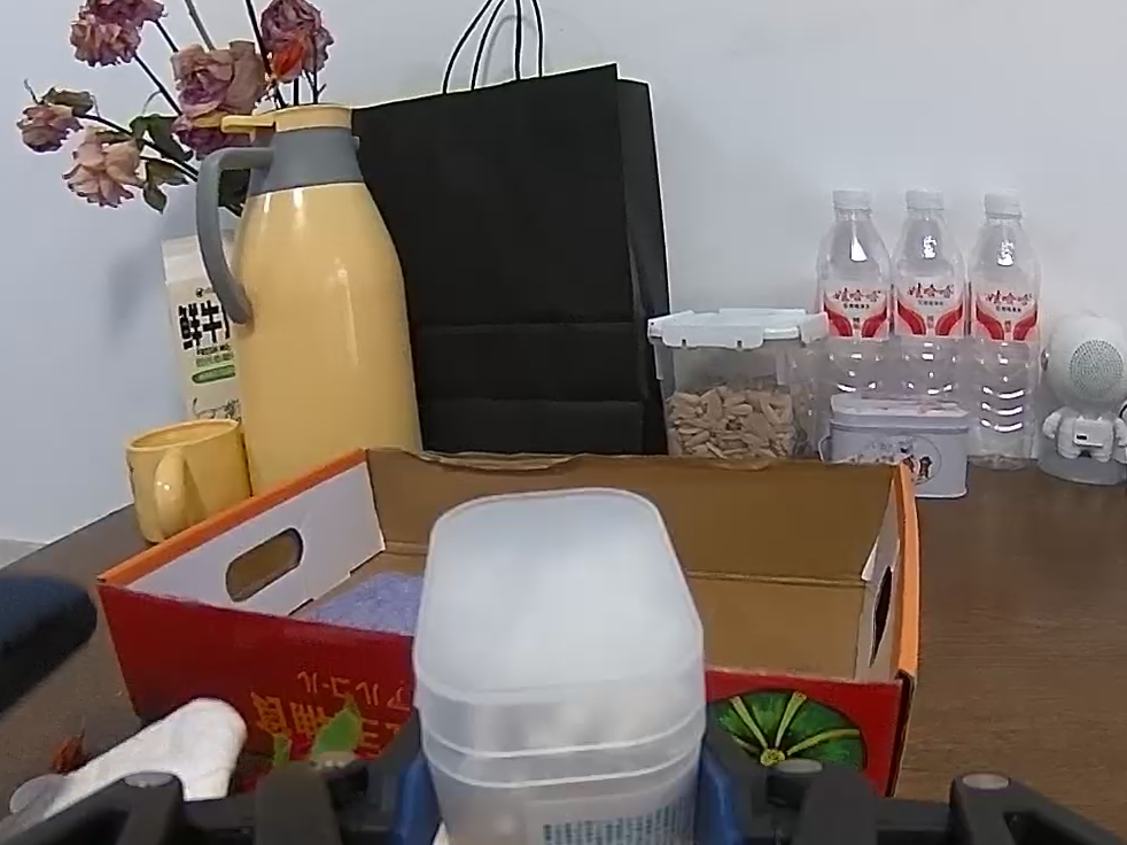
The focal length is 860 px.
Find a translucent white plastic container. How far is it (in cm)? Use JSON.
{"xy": [561, 683], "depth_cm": 9.9}
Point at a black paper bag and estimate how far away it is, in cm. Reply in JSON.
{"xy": [533, 270], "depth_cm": 64.9}
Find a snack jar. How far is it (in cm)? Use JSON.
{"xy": [733, 385], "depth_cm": 60.9}
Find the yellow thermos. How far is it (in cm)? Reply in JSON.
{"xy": [326, 316], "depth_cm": 57.4}
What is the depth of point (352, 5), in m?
0.723
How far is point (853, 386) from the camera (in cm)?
64.8
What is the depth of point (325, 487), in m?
0.490
